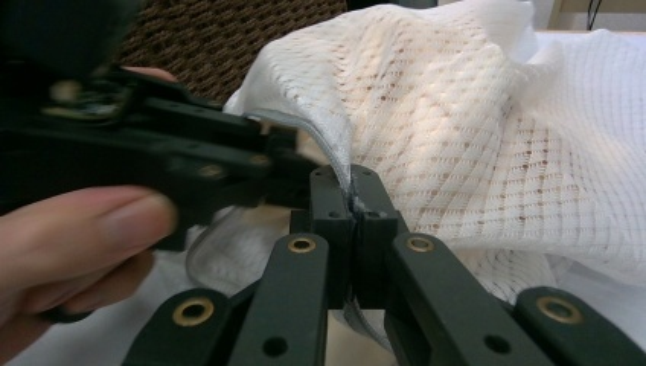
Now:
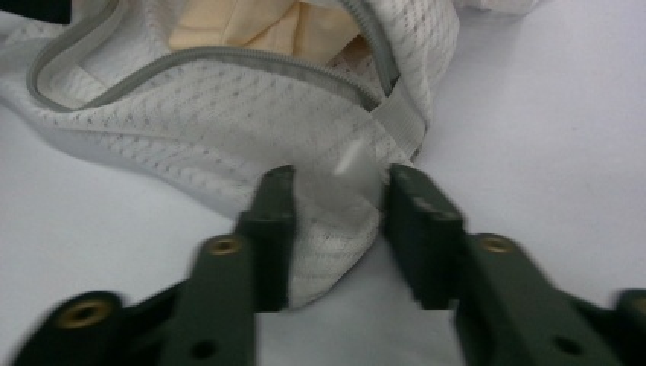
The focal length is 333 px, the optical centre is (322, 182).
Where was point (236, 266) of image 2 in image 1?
on the gripper
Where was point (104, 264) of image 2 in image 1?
out of view
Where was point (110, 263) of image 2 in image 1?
out of view
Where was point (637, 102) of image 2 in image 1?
out of view
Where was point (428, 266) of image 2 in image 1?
on the gripper
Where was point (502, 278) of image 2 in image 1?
on the gripper
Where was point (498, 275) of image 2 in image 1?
on the gripper
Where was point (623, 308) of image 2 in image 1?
on the gripper
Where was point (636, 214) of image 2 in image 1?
out of view
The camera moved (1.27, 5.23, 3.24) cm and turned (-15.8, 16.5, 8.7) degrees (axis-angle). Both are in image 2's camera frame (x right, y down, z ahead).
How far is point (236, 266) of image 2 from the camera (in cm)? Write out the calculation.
In image 1: it moves with the camera, so can't triangulate
Depth by eye ≈ 6.3 cm
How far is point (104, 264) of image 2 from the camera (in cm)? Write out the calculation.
In image 1: out of view, so can't triangulate
Depth by eye ≈ 11.2 cm
